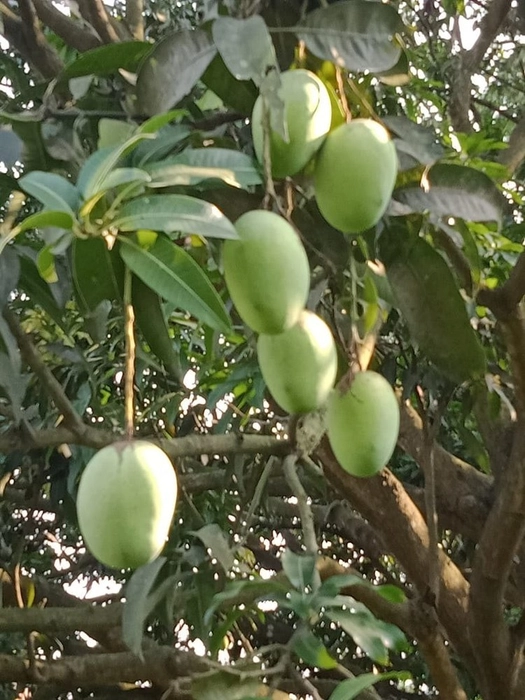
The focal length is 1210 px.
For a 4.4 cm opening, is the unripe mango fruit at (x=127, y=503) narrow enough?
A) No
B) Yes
A)
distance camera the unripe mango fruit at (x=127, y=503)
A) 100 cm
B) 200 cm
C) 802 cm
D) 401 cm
A)
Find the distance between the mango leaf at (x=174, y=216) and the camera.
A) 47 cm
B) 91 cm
B)
